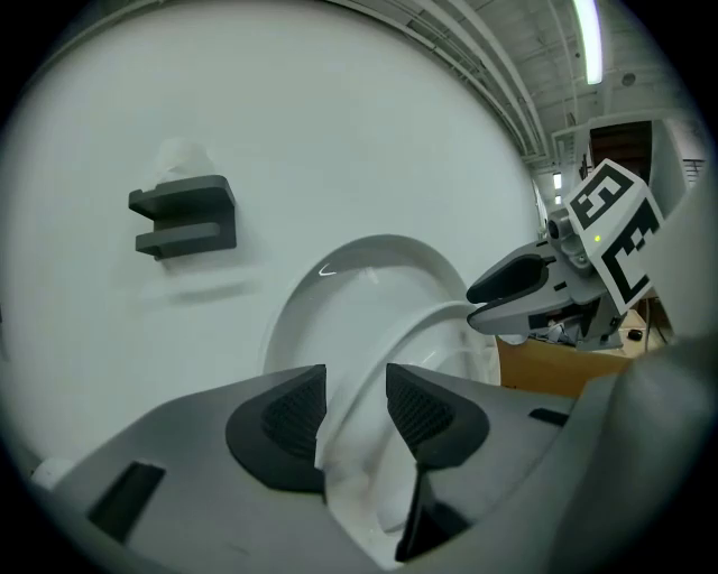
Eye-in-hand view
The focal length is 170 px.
I'm trying to figure out how much farther back the surface at (340, 232) is than the surface at (270, 284). Any idea?
[A] 61 millimeters [B] 93 millimeters [C] 216 millimeters [D] 142 millimeters
Answer: A
I'm trying to figure out how much farther back the surface at (357, 195) is than the surface at (397, 301). Any idea?
[A] 522 millimeters [B] 157 millimeters [C] 286 millimeters
Answer: B
Estimate depth: the surface at (312, 202).
[A] 336 millimeters [B] 598 millimeters
Answer: A
Is the camera more than 100 millimeters away from the surface at (296, 256)?
[A] Yes [B] No
Answer: A
